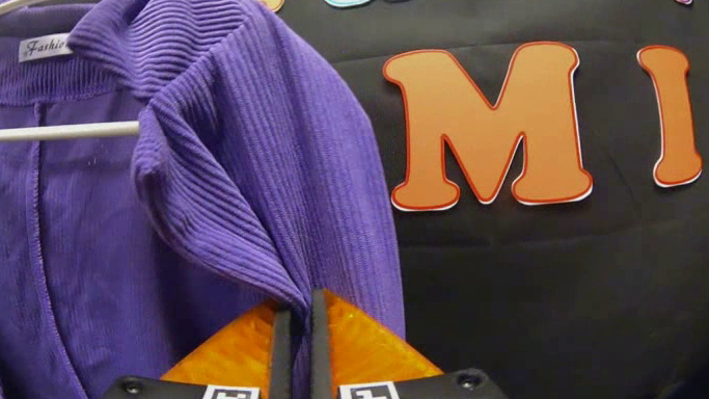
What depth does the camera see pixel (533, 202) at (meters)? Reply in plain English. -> Looks like 0.538 m.
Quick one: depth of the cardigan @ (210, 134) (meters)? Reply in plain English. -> The camera is 0.126 m from the cardigan @ (210, 134).
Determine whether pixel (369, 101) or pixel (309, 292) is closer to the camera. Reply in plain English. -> pixel (309, 292)
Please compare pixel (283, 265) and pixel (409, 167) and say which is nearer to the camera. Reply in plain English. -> That's pixel (283, 265).
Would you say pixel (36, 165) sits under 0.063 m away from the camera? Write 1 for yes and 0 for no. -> 0
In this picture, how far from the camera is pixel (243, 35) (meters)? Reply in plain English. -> It's roughly 0.122 m from the lens.
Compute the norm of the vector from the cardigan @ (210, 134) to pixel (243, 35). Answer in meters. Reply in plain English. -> About 0.052 m.
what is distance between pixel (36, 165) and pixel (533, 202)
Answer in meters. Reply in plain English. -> 0.650 m
